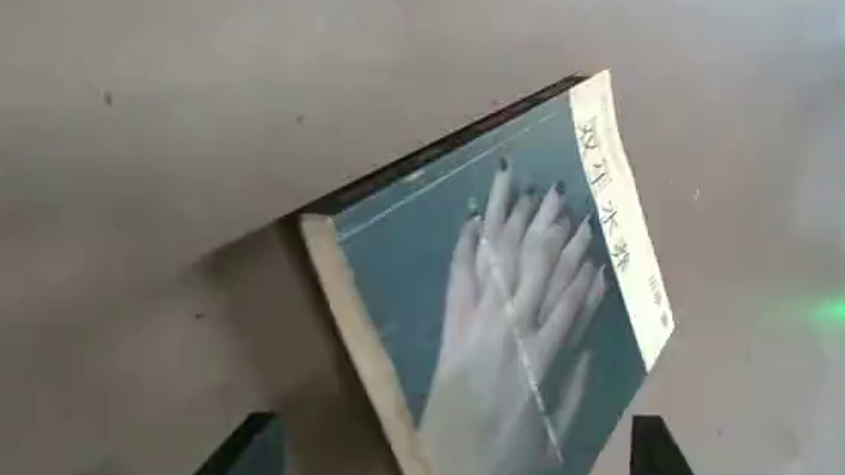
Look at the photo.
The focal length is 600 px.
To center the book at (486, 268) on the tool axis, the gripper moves 0.5 cm to the right and 2.8 cm up.
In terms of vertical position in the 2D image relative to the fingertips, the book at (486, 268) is further up.
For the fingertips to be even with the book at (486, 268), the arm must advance 7.3 cm.
